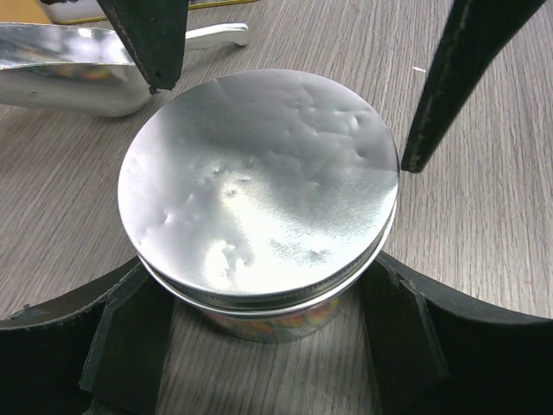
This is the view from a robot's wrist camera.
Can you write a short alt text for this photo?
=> Black gripper fingers surround a metal-topped container on a wood-grain surface.
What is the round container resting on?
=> It is resting on a grey-brown surface with a wood-grain pattern.
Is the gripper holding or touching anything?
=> Its black fingers are around a round container with a silver lid and seem to be touching it, though it's hard to tell whether they have a firm grip.
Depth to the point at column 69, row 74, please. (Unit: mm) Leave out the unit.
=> 152
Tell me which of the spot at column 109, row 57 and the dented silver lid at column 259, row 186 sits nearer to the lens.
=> dented silver lid at column 259, row 186
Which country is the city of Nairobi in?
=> Kenya
